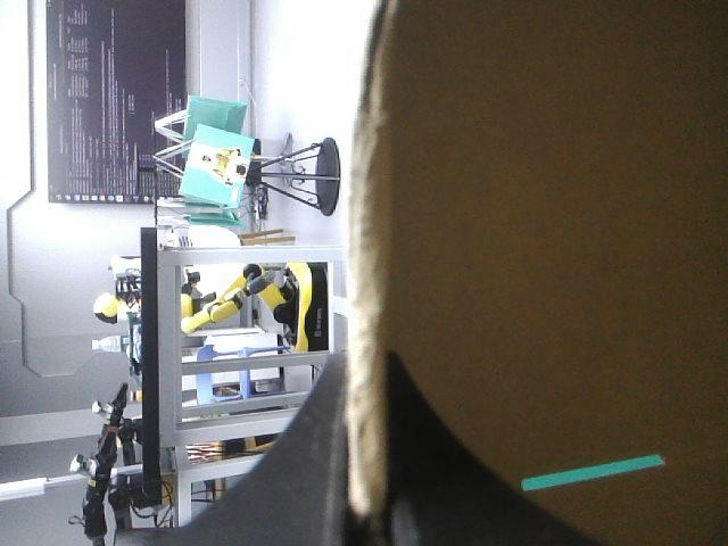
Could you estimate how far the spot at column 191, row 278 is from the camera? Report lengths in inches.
That's 136.7 in.
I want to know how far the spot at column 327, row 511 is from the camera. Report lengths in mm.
The camera is 64 mm from the spot at column 327, row 511.
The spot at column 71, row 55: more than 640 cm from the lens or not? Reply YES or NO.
NO
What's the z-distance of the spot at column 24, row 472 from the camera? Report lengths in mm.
Approximately 4641 mm.
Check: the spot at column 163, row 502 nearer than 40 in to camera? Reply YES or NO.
NO
